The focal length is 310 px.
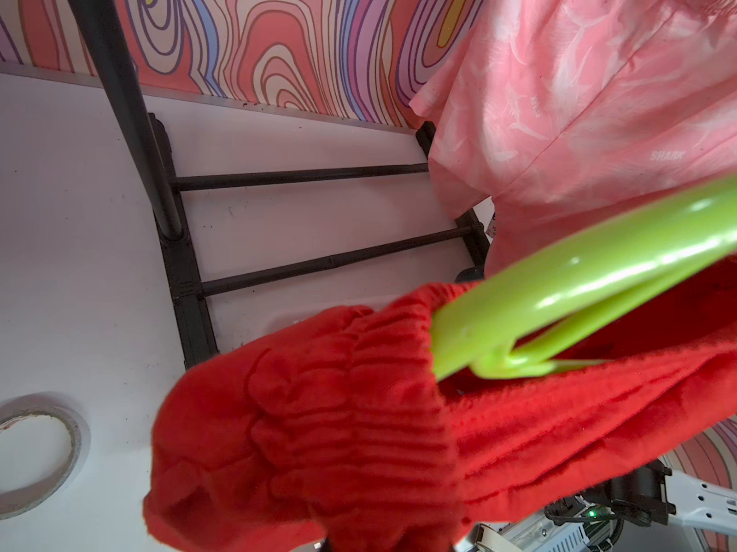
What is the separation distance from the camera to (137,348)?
39.7cm

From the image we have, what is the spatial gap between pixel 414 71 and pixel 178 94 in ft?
1.502

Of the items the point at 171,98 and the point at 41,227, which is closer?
the point at 41,227

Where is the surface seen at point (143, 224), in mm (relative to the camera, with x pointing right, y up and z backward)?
(-316, 69, -450)

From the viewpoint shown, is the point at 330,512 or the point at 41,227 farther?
the point at 41,227

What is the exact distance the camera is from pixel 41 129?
1.461 feet

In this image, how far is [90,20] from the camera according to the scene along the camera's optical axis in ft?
0.634

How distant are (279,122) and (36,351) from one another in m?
0.482

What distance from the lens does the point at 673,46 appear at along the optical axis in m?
0.288

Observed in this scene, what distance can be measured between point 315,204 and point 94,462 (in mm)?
434

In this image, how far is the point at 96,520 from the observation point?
33.4 centimetres

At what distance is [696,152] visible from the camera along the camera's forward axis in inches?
10.83

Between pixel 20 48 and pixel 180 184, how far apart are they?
0.934ft

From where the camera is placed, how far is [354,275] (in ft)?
1.803

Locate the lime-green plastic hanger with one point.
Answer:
[631, 258]

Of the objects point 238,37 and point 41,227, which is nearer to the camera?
point 41,227

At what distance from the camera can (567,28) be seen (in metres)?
0.315

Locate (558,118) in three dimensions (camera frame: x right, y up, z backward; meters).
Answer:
(0.236, 0.182, -0.369)
